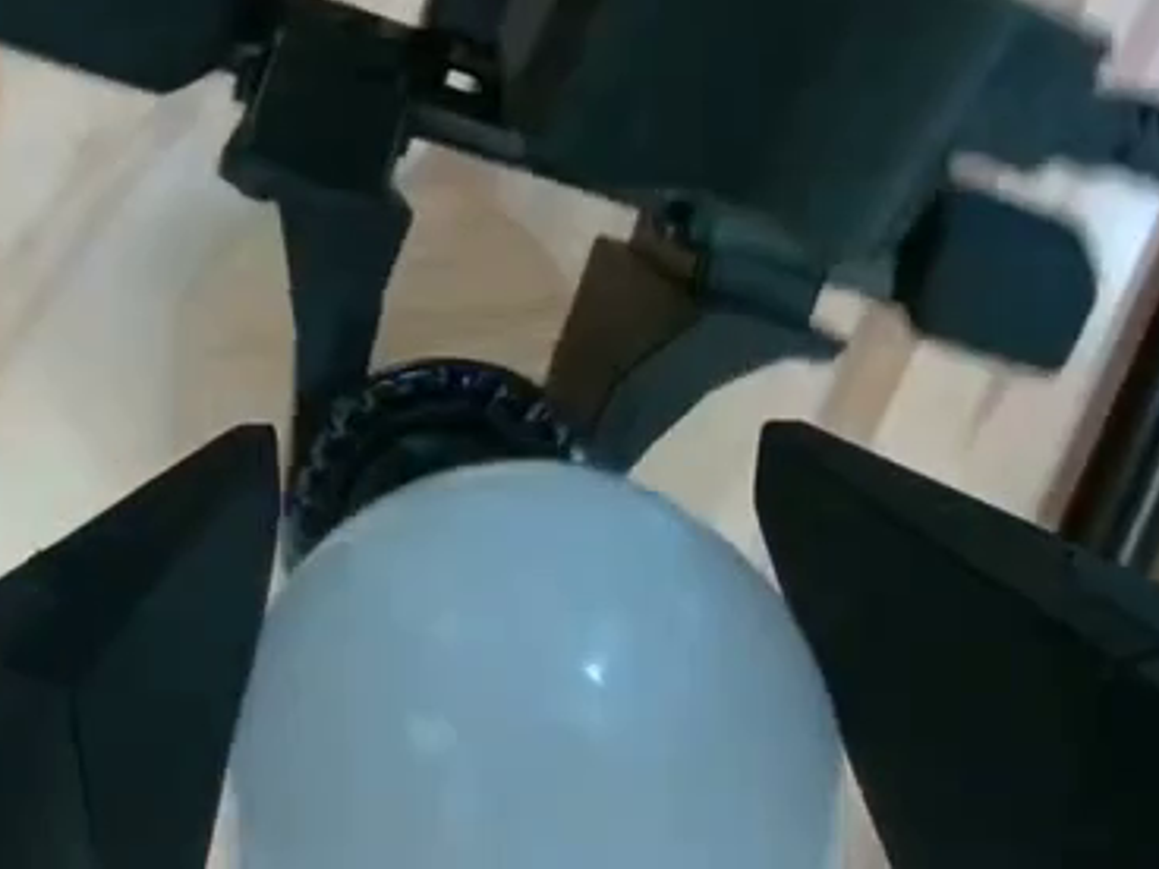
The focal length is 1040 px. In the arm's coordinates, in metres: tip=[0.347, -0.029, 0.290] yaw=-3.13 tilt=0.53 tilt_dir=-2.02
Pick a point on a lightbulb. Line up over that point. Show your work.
Lightbulb: pixel (540, 665)
Where the gripper would land: (419, 454)
Gap right in the picture ~ -0.009 m (measured in the arm's xy plane; from this camera angle, the point appears right of the landing spot)
Gap up in the picture ~ -0.014 m
Picture right, in the arm's axes = (cos(yaw), sin(yaw)) = (cos(-3.13), sin(-3.13)) = (-1.000, -0.012)
Picture up, in the arm's axes = (-sin(yaw), cos(yaw)) = (0.012, -1.000)
Move = gap right * picture right + gap up * picture up = -0.009 * (-1.000, -0.012) + (-0.014) * (0.012, -1.000) = (0.009, 0.014) m
Goal = tip + move = (0.347, -0.029) + (0.009, 0.014) = (0.356, -0.015) m
Length of the move = sqrt(0.009**2 + 0.014**2) = 0.017 m
Lined up to begin with (within 0.02 m)? 0.017 < 0.02, so yes
